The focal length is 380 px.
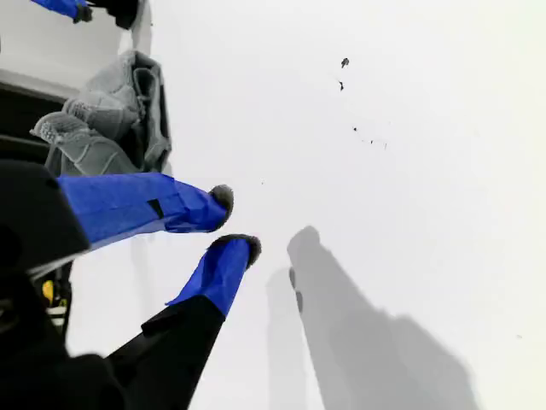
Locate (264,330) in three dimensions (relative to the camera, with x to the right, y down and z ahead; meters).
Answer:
(-0.005, 0.055, 0.170)

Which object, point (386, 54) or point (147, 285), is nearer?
point (386, 54)

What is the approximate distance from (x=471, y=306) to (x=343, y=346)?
0.05 meters

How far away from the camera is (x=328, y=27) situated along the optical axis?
16.0cm

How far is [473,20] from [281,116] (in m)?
0.09

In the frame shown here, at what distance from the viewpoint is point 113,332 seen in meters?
0.42

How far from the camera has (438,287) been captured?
0.10 meters

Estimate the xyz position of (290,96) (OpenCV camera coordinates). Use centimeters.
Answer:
(0.7, -5.0, 17.7)

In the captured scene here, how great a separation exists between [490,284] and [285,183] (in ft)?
0.32

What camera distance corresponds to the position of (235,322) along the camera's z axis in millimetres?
191

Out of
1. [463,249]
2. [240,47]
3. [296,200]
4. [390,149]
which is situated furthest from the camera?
[240,47]

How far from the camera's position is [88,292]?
607mm

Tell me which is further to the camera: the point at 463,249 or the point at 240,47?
the point at 240,47

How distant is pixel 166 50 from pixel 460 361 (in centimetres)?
37.1

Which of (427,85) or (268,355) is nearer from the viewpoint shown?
(427,85)

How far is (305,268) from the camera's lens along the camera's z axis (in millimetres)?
151

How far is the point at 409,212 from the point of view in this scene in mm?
114

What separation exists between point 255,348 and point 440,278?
9.9 cm

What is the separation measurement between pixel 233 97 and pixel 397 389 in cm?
17.9

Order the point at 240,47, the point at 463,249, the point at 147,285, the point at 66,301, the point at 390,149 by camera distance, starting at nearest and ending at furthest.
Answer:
the point at 463,249
the point at 390,149
the point at 240,47
the point at 147,285
the point at 66,301

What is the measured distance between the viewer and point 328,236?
0.14 metres

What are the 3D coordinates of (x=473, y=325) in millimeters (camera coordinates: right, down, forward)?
(48, 29, 94)

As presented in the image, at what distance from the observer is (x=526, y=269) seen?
8.6cm
